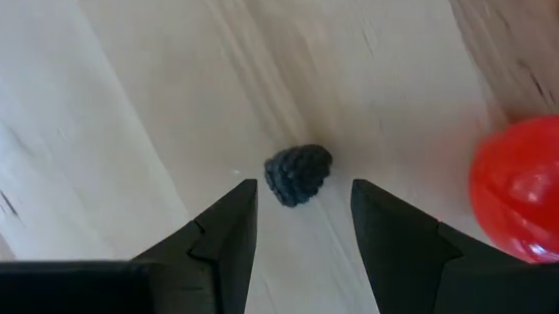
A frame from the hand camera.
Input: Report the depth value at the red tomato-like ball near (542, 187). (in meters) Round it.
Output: ~0.11 meters.
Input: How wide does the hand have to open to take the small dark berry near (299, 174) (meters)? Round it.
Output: ~0.03 meters.
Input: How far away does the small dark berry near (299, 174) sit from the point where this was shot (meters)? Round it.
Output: ~0.13 meters.
